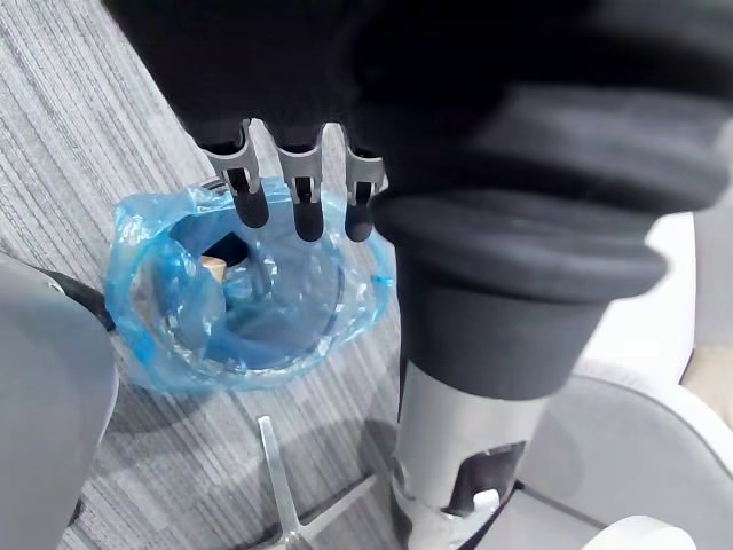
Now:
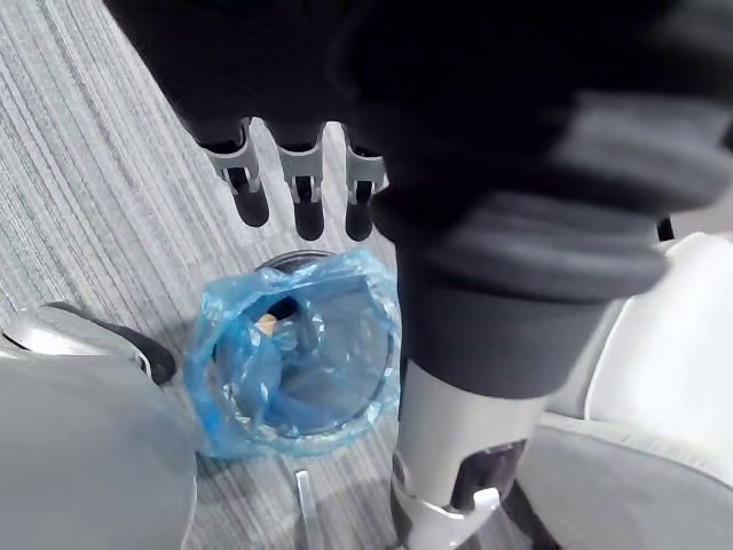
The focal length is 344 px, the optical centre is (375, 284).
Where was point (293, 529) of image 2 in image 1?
[257, 471]
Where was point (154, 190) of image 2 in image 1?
[77, 122]
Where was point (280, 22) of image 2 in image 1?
on the gripper
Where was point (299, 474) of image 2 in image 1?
[261, 419]
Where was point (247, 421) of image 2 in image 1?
[189, 354]
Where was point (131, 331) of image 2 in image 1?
[65, 277]
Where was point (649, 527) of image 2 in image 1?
[589, 448]
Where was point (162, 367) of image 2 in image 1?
[103, 317]
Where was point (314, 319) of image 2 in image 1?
[266, 261]
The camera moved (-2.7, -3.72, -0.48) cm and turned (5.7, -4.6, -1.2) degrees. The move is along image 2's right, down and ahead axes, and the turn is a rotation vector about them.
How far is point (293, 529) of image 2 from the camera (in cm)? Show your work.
In image 1: (257, 471)
Lens distortion: small
With the camera's turn undone = (257, 471) rotated by (-5.7, 4.6, 1.2) degrees = (277, 510)
Shift in y = 510 - 529 = -19 px
Pixels from centre = 510 - 284 = 226 px
Depth = (focal length * move down - pixels from centre * move ahead) / shift = (344 * (-3.72) - 226 * (-0.48)) / (-19) = (-1279.68 - (-108.48)) / (-19) = -1171.2 / (-19) = 61.6 cm
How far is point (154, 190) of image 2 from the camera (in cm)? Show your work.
In image 1: (77, 122)
Lens distortion: small
With the camera's turn undone = (77, 122) rotated by (-5.7, 4.6, 1.2) degrees = (135, 165)
Shift in y = 165 - 190 = -25 px
Pixels from centre = 165 - 284 = -119 px
Depth = (focal length * move down - pixels from centre * move ahead) / shift = (344 * (-3.72) - (-119) * (-0.48)) / (-25) = (-1279.68 - 57.12) / (-25) = -1336.8 / (-25) = 53.5 cm
